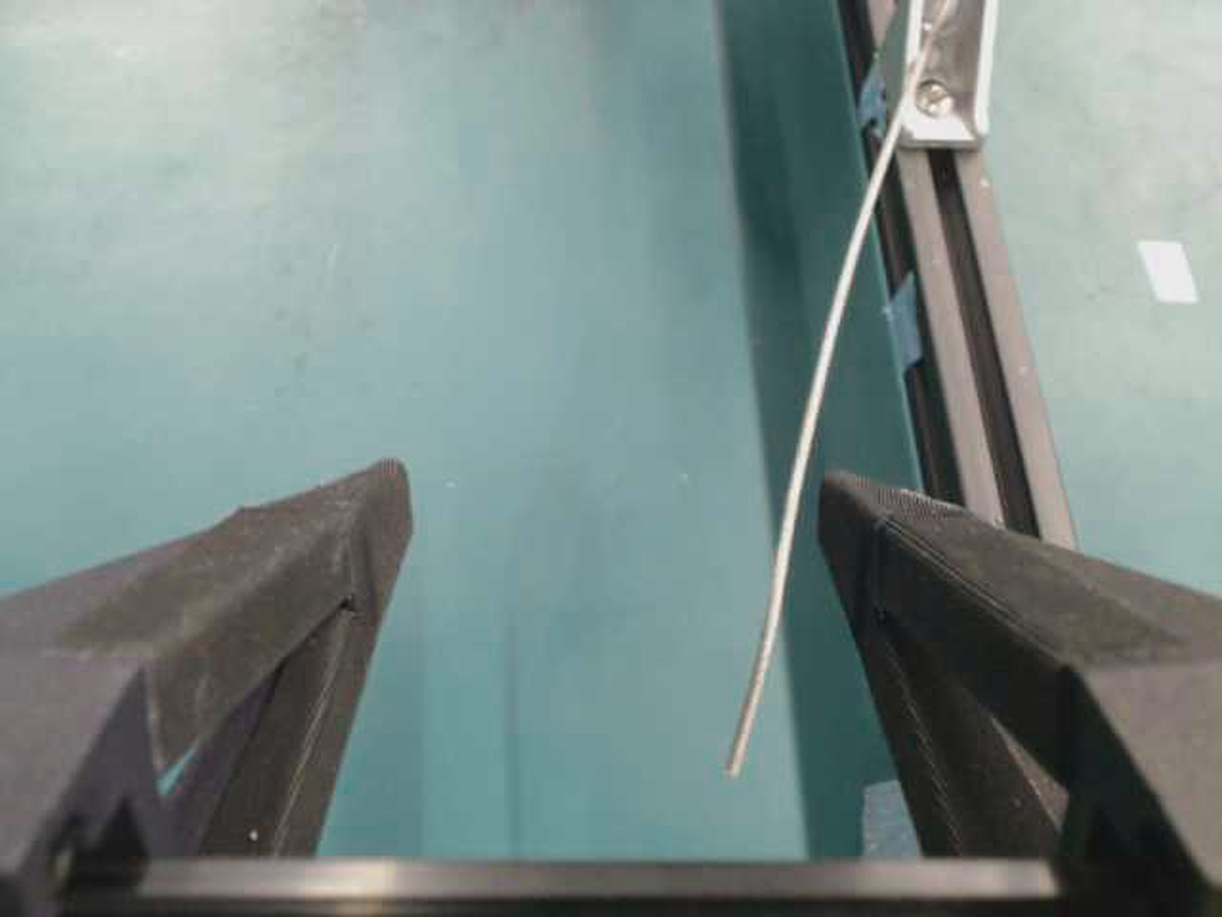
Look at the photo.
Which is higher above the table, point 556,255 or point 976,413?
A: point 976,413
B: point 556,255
A
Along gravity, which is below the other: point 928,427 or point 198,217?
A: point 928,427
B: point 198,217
B
